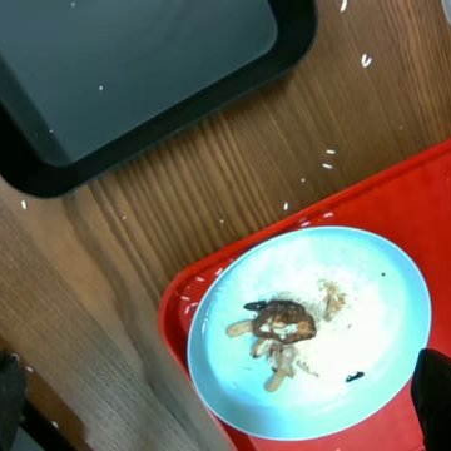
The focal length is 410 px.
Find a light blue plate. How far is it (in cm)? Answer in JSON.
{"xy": [300, 412], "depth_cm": 33.5}
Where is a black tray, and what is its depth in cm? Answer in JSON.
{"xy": [44, 177], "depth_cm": 24.3}
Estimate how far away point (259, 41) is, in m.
0.25
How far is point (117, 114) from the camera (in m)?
0.25
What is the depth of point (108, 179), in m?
0.26
